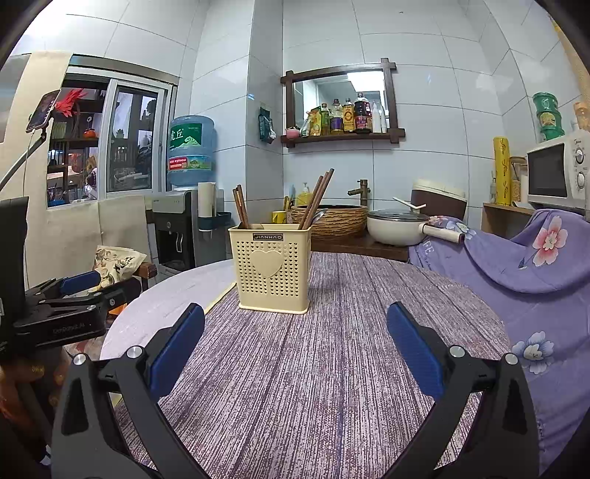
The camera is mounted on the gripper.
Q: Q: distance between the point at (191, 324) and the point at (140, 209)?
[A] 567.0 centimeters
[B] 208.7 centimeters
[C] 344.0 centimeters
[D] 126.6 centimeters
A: D
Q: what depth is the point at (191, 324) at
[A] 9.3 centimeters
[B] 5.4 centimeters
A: A
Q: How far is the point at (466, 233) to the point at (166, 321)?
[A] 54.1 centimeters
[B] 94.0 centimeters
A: B
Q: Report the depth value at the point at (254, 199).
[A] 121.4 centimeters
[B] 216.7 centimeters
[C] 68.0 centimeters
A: A
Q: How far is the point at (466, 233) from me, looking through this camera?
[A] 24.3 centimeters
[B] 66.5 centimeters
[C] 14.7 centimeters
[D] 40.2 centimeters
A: B
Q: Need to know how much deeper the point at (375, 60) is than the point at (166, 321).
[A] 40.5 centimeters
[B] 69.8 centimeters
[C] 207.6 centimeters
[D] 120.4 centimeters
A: B
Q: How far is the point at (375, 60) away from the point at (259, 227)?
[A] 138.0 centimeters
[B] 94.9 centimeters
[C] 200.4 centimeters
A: A
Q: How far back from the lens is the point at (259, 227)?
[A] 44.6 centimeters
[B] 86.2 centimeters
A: A
